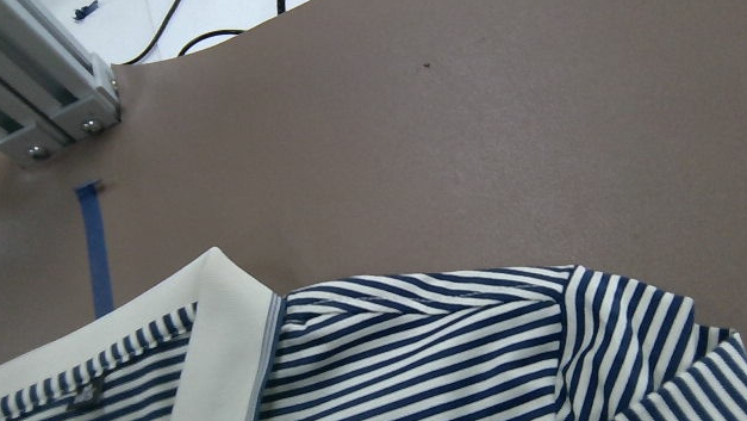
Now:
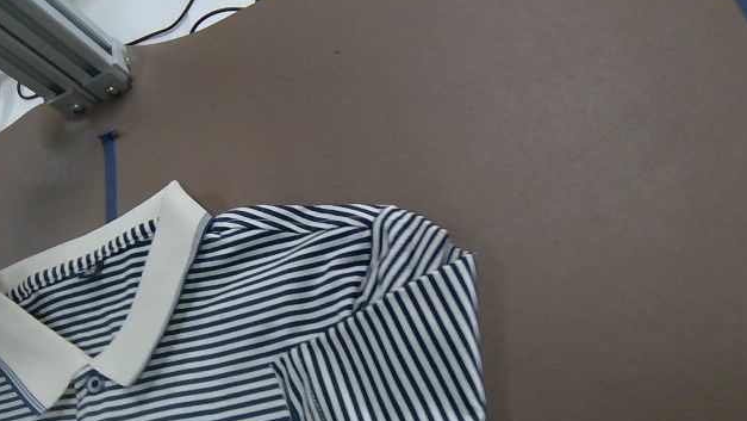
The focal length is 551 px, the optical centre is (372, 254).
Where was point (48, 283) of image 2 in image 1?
[9, 418]
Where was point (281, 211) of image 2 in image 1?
[396, 284]
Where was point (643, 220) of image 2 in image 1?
out of view
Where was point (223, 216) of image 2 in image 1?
[302, 296]
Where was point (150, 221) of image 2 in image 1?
[180, 310]
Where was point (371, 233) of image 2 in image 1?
[561, 309]
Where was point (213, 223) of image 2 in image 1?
[289, 308]
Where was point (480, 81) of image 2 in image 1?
[655, 92]
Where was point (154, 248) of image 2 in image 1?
[195, 352]
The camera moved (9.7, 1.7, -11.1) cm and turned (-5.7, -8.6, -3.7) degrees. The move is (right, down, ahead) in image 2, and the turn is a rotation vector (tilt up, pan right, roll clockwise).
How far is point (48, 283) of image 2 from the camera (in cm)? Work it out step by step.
Match in image 1: (9, 418)
Lens distortion: small
Without the rotation = (9, 418) rotated by (5.7, 8.6, 3.7) degrees = (117, 331)
Parallax in x = 117 - 48 = 69 px
Pixels from centre = 117 - 372 = -255 px
Depth = (focal length * move right - pixels from centre * move ahead) / parallax = (551 * 9.7 - (-255) * (-11.1)) / 69 = (5344.7 - 2830.5) / 69 = 2514.2 / 69 = 36.4 cm
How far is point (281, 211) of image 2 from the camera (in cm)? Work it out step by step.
Match in image 1: (396, 284)
Lens distortion: small
Without the rotation = (396, 284) rotated by (5.7, 8.6, 3.7) degrees = (480, 233)
Parallax in x = 480 - 281 = 199 px
Pixels from centre = 480 - 372 = 108 px
Depth = (focal length * move right - pixels from centre * move ahead) / parallax = (551 * 9.7 - 108 * (-11.1)) / 199 = (5344.7 - (-1198.8)) / 199 = 6543.5 / 199 = 32.9 cm
